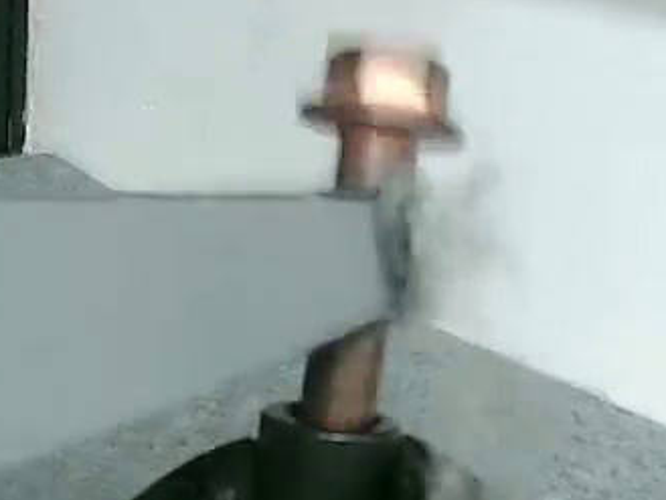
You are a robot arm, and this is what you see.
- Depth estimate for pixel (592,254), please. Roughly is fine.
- 48 centimeters
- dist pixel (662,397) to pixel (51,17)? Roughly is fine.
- 52 centimeters
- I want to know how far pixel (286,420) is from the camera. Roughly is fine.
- 13 centimeters
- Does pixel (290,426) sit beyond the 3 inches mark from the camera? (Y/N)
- Y
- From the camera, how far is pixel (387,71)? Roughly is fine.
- 13 centimeters
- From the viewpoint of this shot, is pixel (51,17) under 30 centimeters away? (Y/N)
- N
